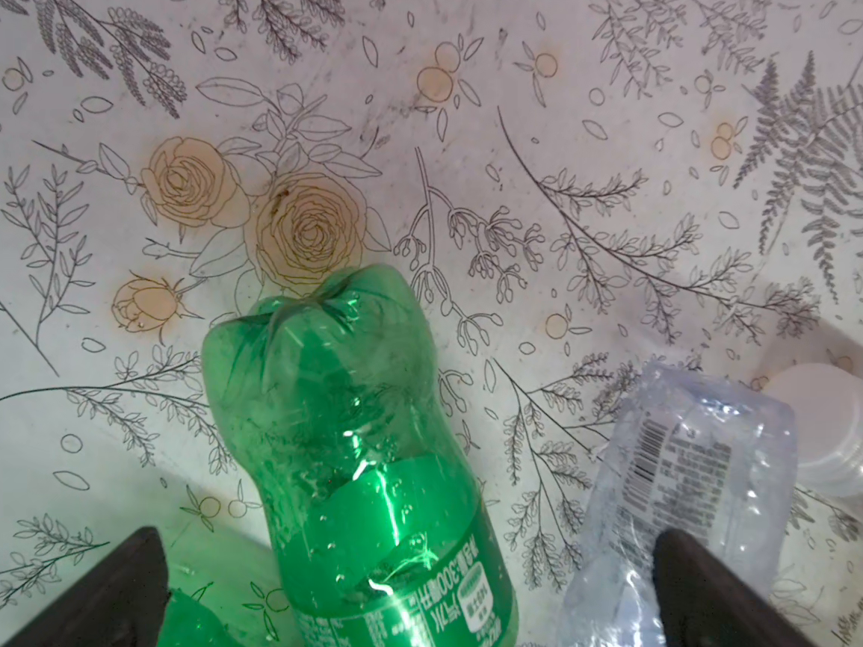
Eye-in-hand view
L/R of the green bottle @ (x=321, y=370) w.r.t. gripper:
Left.
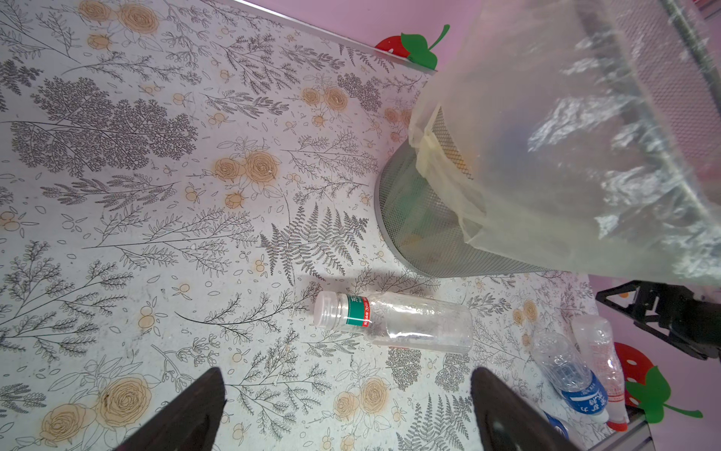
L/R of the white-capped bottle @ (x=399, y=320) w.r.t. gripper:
Right.
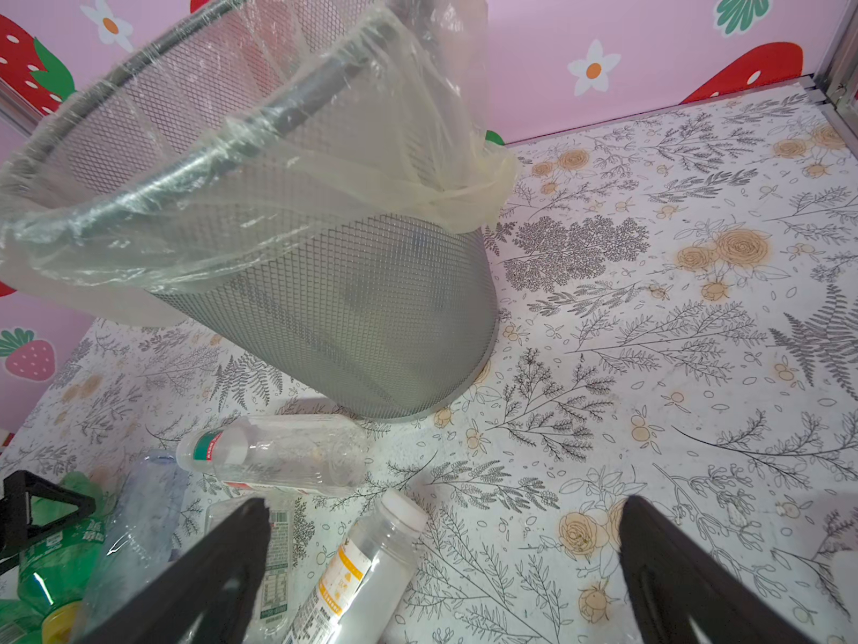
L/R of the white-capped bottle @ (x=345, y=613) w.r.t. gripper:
Left.
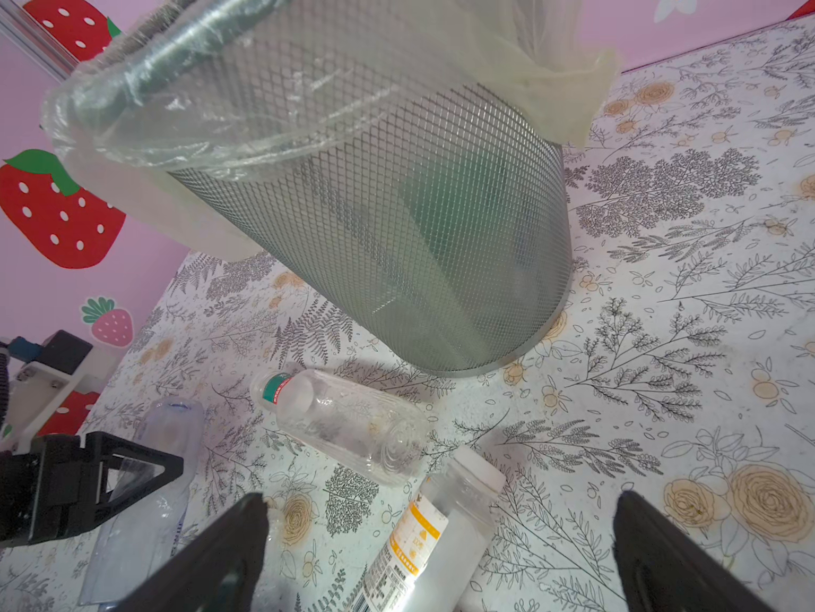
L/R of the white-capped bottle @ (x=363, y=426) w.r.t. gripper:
Left.
